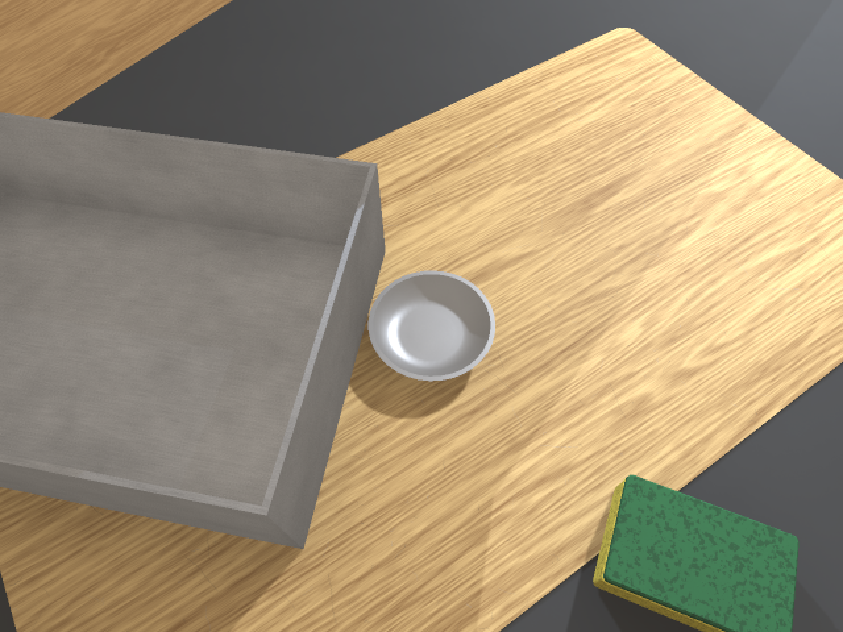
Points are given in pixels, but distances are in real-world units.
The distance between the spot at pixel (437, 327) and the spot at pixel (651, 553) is 0.177 metres.
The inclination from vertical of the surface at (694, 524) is 90°.
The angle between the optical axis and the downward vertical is 31°.
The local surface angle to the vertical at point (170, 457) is 90°.
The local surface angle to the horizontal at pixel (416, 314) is 1°.
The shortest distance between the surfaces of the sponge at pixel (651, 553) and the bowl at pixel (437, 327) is 0.103 metres.
